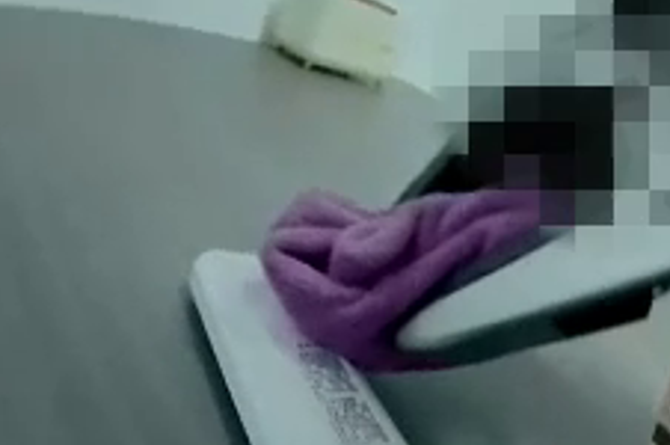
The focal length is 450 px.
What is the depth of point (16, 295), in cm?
14.1
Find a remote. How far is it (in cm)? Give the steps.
Pixel: (306, 413)
Edges: (246, 440), (365, 380)
Size in the image = √((365 − 246)² + (440 − 380)²) = 133 px
True size ≈ 4.1 cm
Distance = focal length × true size ÷ size in the image = 450 × 4.1 ÷ 133 = 13.9 cm
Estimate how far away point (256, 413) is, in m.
0.123
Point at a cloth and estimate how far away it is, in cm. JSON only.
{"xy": [383, 262], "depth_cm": 12.7}
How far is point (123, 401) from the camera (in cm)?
12.8
